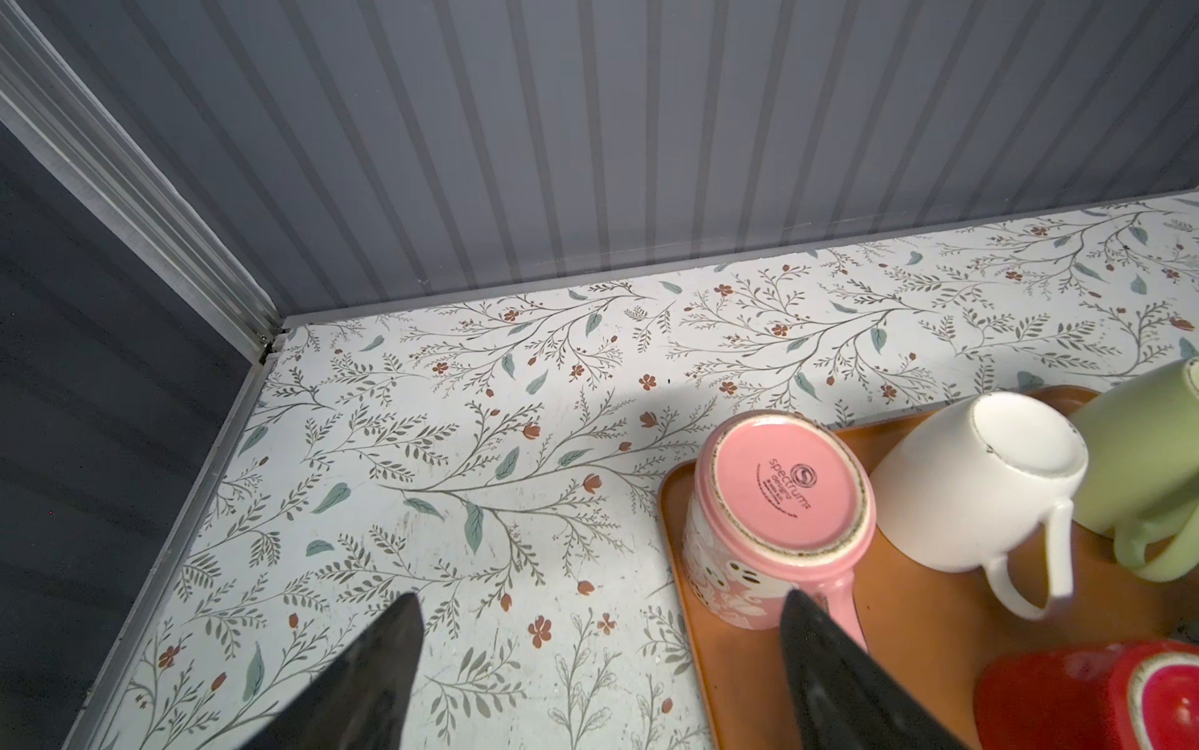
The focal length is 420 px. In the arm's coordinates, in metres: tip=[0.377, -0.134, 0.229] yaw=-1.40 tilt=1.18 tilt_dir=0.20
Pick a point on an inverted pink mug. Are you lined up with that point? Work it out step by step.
Inverted pink mug: pixel (779, 493)
Going straight down, the gripper lands at: (628, 704)
Offset right in the image ≈ 0.081 m
Offset up in the image ≈ 0.069 m
Image right, in the arm's axes = (cos(yaw), sin(yaw)) = (cos(-1.40), sin(-1.40)) = (0.170, -0.985)
Image up, in the arm's axes = (-sin(yaw), cos(yaw)) = (0.985, 0.170)
Move = offset right · image right + offset up · image up = 0.081 · (0.170, -0.985) + 0.069 · (0.985, 0.170) = (0.082, -0.068) m
Goal = tip + move = (0.377, -0.134) + (0.082, -0.068) = (0.459, -0.202) m
Length of the move = √(0.082² + (-0.068)²) = 0.107 m
Lined up (within 0.02 m)? 0.107 ≥ 0.02, so no
